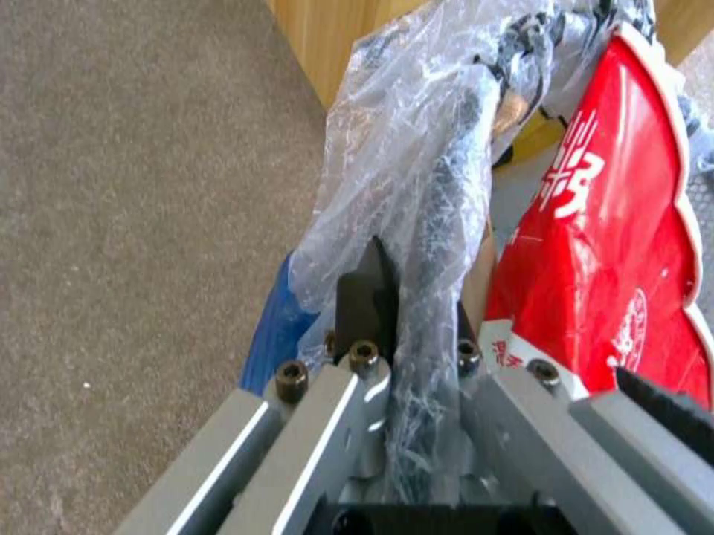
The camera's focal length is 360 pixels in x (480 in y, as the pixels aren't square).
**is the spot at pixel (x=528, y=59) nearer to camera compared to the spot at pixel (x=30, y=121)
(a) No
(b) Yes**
(b) Yes

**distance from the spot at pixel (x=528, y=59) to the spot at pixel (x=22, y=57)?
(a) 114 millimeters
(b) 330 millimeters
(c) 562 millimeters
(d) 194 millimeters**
(c) 562 millimeters

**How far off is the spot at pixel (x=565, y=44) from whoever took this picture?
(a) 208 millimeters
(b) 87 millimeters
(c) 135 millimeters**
(c) 135 millimeters

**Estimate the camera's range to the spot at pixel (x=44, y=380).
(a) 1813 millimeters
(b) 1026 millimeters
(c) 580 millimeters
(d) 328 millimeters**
(d) 328 millimeters

